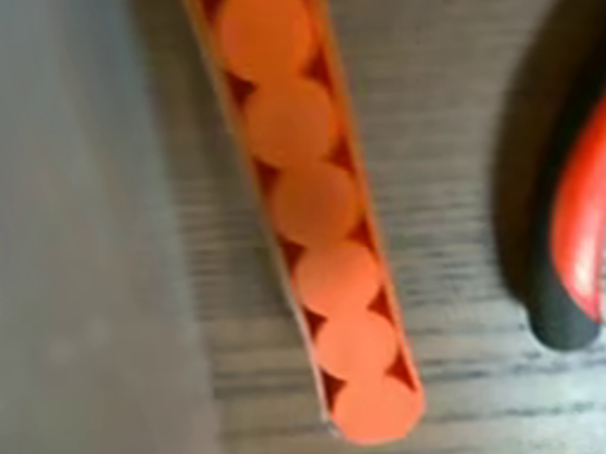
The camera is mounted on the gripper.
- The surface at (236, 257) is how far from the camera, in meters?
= 0.137
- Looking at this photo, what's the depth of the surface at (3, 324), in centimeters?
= 13.9
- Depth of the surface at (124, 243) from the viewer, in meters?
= 0.134
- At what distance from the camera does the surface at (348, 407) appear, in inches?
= 5.0
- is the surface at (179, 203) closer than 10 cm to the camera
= no
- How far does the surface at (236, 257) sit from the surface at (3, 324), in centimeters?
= 4.4
